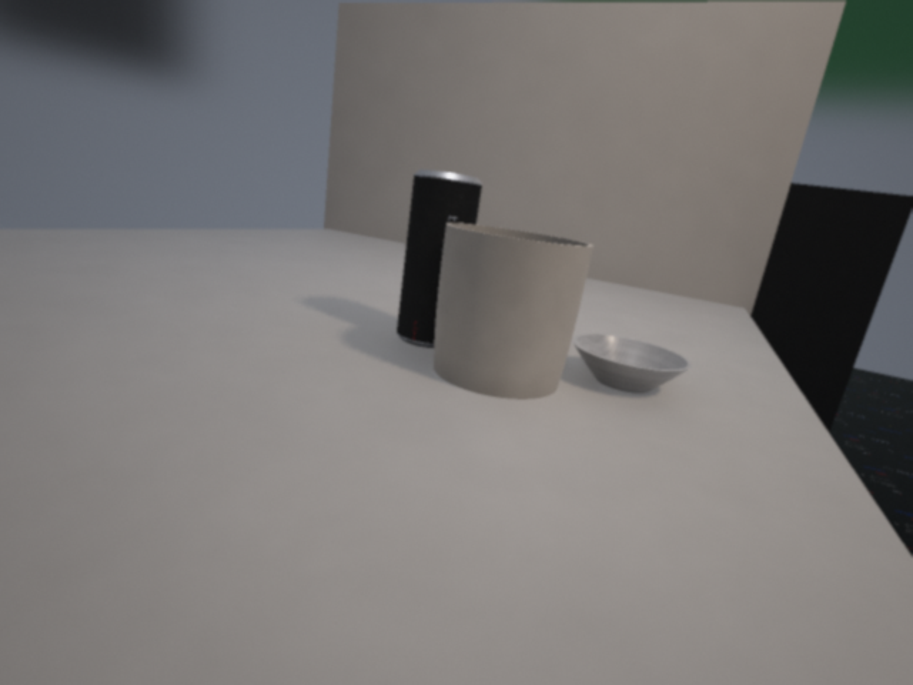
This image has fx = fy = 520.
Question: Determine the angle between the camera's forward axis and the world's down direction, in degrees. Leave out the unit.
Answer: 74

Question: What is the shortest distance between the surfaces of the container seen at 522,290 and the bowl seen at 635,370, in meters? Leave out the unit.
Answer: 0.011

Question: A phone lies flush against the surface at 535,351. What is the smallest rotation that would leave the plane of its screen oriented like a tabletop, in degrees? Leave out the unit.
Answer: 87

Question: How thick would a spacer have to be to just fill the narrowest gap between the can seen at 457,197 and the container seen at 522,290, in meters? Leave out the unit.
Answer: 0.008

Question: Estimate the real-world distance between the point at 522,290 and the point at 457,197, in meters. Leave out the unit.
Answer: 0.110

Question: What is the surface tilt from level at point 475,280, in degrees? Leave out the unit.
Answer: 89

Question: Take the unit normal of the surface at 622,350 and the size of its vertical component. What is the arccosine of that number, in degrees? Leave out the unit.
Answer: 48

